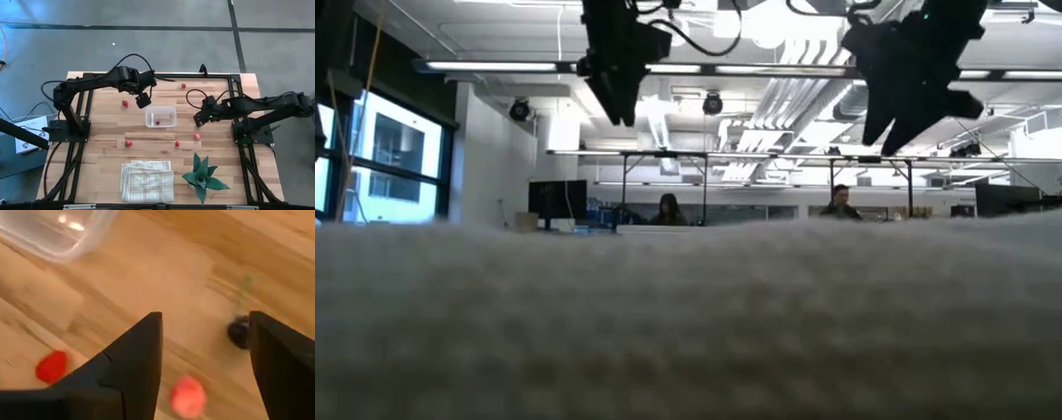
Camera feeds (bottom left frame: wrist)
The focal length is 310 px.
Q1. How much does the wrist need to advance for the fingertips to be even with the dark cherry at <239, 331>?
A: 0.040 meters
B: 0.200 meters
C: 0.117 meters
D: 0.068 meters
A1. C

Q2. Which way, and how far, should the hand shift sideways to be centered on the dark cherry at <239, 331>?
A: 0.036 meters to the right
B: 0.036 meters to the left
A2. A

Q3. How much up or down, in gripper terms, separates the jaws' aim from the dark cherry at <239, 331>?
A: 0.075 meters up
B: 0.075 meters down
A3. B

